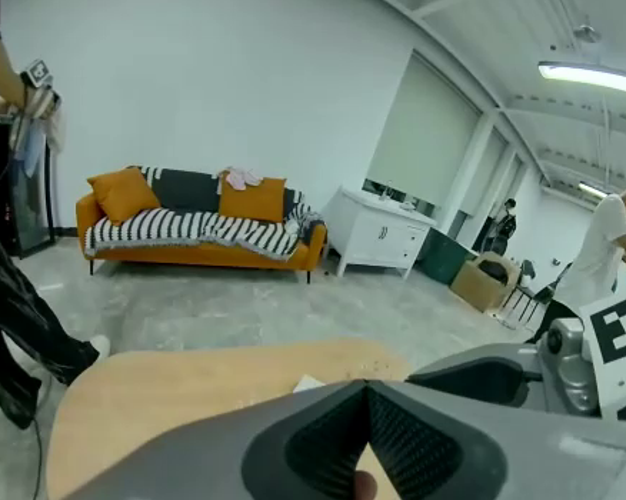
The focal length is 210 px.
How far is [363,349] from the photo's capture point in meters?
0.677

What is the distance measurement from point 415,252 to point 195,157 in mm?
2378

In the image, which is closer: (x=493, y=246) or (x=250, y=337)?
(x=250, y=337)

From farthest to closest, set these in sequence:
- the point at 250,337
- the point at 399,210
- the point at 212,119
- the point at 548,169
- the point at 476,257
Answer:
1. the point at 548,169
2. the point at 476,257
3. the point at 399,210
4. the point at 212,119
5. the point at 250,337

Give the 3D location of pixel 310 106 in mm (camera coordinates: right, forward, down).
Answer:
(-67, 1824, -1288)

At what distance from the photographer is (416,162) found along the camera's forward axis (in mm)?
2492

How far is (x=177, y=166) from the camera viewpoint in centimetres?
175.0

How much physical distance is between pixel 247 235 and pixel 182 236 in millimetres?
428

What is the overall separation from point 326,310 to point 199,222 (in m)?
1.116

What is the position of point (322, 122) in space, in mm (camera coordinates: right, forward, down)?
(44, 1908, -1184)

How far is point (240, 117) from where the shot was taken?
5.679 ft

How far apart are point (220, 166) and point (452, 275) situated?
2.945 metres

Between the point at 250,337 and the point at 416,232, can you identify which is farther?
the point at 416,232

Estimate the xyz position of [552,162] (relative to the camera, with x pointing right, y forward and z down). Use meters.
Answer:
(4.271, 2.418, -1.867)

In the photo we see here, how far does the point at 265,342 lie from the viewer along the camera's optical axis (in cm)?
119.0

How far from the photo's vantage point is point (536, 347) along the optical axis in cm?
9.7

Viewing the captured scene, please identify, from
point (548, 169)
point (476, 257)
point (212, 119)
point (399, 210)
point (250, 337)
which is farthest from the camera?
point (548, 169)

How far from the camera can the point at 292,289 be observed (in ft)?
5.743

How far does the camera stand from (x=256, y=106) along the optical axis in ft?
5.641

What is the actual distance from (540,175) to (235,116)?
5815 millimetres

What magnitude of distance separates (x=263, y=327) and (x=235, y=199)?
1057 millimetres

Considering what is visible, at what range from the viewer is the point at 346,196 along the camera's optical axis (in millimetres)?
2104

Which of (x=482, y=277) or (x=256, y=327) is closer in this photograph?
(x=256, y=327)
